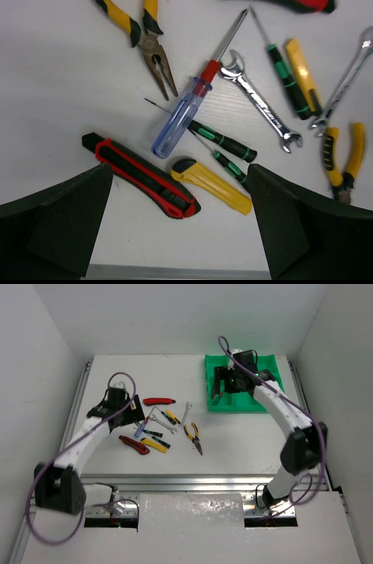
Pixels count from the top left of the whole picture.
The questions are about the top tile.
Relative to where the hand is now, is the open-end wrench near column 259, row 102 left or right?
Pretty sure it's right.

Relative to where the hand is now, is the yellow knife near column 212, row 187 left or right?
Pretty sure it's right.

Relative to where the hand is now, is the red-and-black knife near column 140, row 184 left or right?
Pretty sure it's left.

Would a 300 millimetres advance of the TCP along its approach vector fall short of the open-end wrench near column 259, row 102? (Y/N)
N

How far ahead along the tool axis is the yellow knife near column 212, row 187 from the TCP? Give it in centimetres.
Something like 5 centimetres.

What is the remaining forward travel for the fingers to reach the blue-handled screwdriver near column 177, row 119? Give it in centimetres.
Approx. 9 centimetres.

